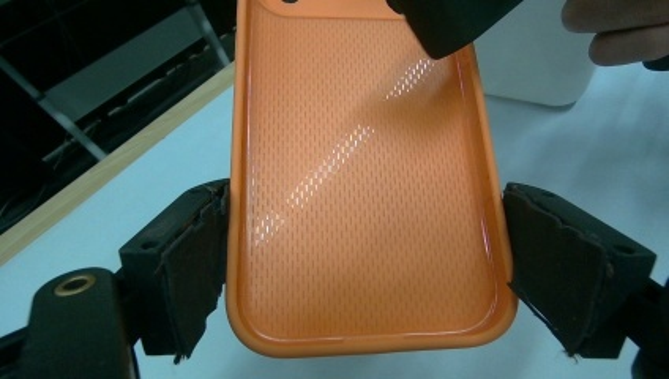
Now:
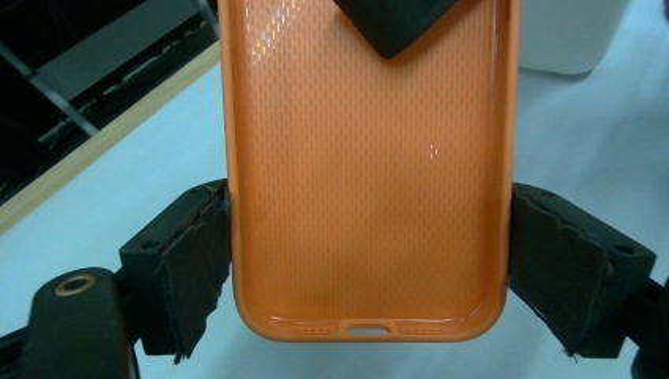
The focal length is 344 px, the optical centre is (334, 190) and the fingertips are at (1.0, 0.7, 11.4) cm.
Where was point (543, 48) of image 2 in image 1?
[528, 81]
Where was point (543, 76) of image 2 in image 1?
[529, 107]
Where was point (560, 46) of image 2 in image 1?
[544, 81]
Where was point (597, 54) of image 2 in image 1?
[577, 89]
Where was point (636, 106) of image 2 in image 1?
[616, 137]
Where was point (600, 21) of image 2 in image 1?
[578, 61]
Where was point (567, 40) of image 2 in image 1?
[549, 75]
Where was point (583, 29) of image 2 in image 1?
[563, 67]
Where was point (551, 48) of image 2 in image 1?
[535, 82]
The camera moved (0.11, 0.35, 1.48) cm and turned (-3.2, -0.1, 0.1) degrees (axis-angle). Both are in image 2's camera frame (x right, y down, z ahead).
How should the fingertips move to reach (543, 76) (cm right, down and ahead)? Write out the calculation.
Match in image 1: (529, 107)
Lens distortion: small
Corrected for the turn = (529, 107) rotated by (3.2, 0.1, -0.1) degrees = (533, 86)
Parallax in x = 533 − 543 = -10 px
Pixels from centre = 533 − 334 = 199 px
Depth = (focal length × move right − pixels from centre × move ahead) / parallax = (344 × 0.11 − 199 × 1.48) / (-10) = (37.84 − 294.52) / (-10) = -256.68 / (-10) = 25.7 cm
Right of the camera ≈ 15.8 cm
Down from the camera ≈ -8.6 cm
Offset = (right, down, depth) − fingertips = (15.8, -8.6, 25.7) − (1.0, 0.7, 11.4) = (14.8, -9.3, 14.3) cm
Between the fingers? no
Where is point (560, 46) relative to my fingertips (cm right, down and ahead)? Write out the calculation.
Match in image 1: (544, 81)
Lens distortion: small
Corrected for the turn = (544, 81) rotated by (3.2, 0.1, -0.1) degrees = (549, 59)
Parallax in y = 59 − 46 = 13 px
Pixels from centre = 59 − 190 = -131 px
Depth = (focal length × move down − pixels from centre × move ahead) / parallax = (344 × 0.35 − (-131) × 1.48) / 13 = (120.4 − (-193.88)) / 13 = 314.28 / 13 = 24.2 cm
Right of the camera ≈ 16.1 cm
Down from the camera ≈ -10.2 cm
Offset = (right, down, depth) − fingertips = (16.1, -10.2, 24.2) − (1.0, 0.7, 11.4) = (15.1, -10.9, 12.8) cm
Between the fingers? no
